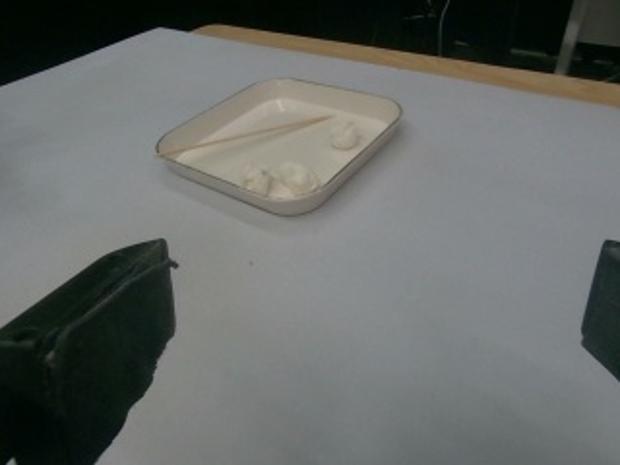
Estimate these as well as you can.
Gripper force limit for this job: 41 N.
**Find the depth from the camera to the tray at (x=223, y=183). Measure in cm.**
28 cm

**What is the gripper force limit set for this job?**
The gripper force limit is 41 N.

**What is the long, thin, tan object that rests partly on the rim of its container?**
It is a thin wooden stick, like a skewer.

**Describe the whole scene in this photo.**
A shallow, pale tray with a thin dark rim sits on a white-covered table, holding a thin wooden stick and a few soft white lumps. Two dark gripper jaws reach in from the left and right edges of the view. The background behind the table is mostly dark.

